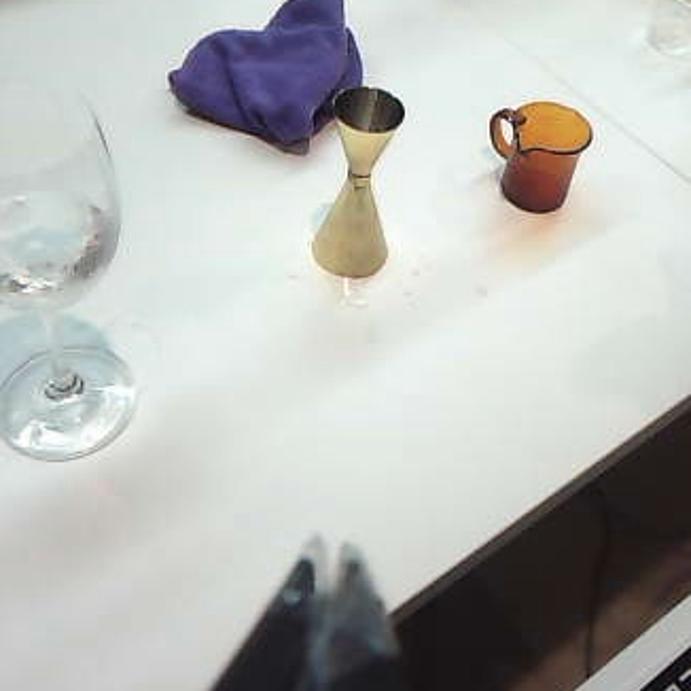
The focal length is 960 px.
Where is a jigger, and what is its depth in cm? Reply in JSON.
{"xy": [348, 244], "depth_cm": 62.5}
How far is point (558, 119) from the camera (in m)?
0.695
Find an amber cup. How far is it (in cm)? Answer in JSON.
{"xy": [545, 143], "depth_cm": 68.8}
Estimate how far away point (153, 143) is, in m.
0.712
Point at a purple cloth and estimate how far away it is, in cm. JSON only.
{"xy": [268, 81], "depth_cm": 72.6}
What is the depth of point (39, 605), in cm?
46.8
